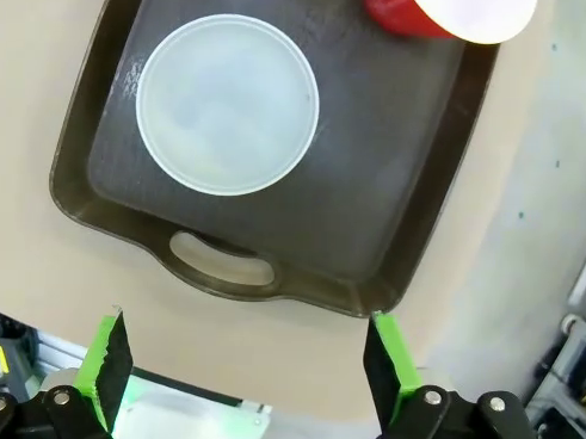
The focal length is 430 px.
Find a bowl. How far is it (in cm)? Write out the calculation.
Position in the image: (227, 104)
Opposite edges: (135, 105), (319, 105)
Apparent size = 319 - 135 = 184 px
Physical size ~ 11.4 cm
Depth = focal length * physical size / apparent size = 430 * 11.4 / 184 = 26.6 cm
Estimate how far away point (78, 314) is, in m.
0.355
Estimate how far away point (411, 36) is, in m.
0.303
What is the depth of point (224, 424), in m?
0.533
